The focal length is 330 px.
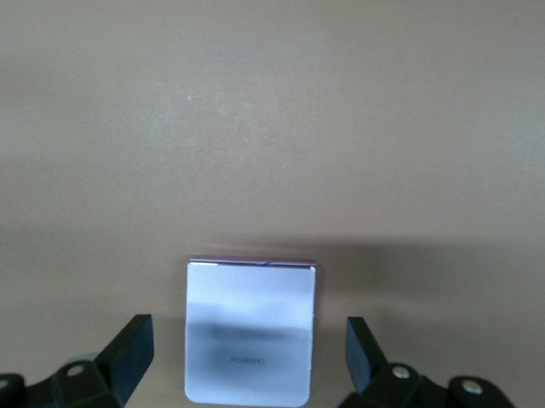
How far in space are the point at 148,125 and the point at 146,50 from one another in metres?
0.047

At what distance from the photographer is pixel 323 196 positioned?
201 millimetres

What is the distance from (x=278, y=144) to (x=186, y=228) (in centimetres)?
7.7

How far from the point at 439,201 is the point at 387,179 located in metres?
0.035

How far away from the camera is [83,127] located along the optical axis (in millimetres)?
208

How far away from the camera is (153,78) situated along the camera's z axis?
0.672 ft

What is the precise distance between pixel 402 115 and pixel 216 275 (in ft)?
0.476

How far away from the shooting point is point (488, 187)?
0.645 ft

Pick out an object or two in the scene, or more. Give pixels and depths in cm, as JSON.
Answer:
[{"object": "phone", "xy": [249, 331], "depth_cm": 18.5}]

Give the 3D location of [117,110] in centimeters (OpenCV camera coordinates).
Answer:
(-9.9, -6.0, 20.7)

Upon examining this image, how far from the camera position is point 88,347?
0.213 meters

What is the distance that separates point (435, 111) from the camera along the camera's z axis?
19.7 centimetres

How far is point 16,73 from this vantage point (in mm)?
210

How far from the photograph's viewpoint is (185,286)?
0.208 metres

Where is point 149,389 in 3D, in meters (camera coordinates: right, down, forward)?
(-0.081, 0.120, 0.212)
